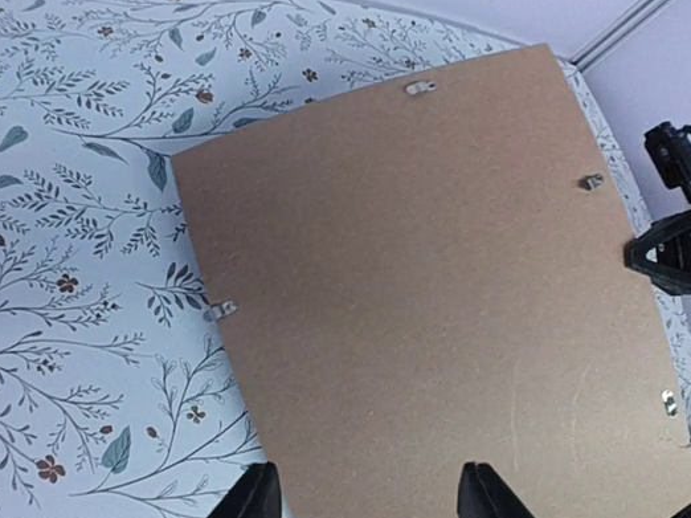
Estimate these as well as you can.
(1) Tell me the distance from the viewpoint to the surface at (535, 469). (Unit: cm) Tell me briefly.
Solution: Somewhere near 26.9 centimeters.
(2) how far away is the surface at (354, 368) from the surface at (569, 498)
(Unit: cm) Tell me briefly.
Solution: Straight line: 18.6 centimeters.
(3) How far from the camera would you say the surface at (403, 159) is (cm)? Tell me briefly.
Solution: The depth is 29.3 centimeters.
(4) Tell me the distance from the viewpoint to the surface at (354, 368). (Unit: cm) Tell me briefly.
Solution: About 27.9 centimeters from the camera.
